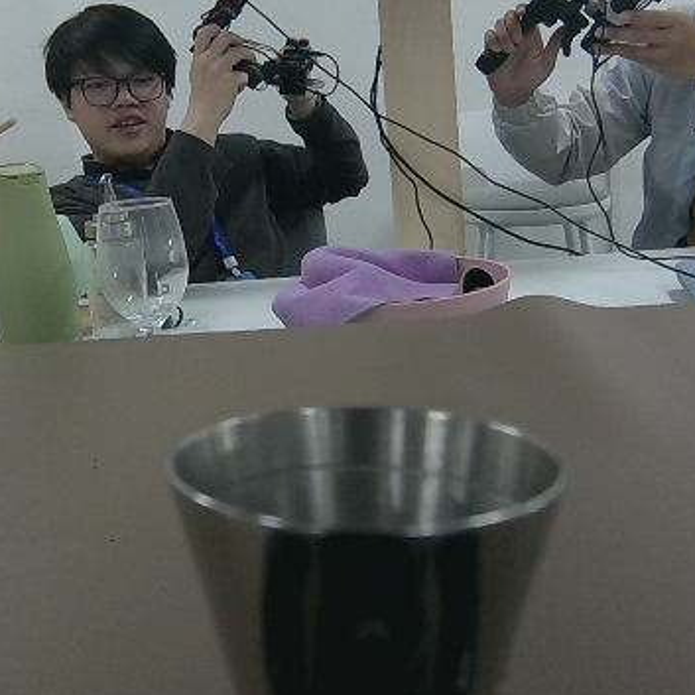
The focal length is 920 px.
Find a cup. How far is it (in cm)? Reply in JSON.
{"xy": [367, 540], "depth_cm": 18.0}
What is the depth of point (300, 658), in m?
0.195
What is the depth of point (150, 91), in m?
1.431
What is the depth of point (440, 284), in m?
0.873
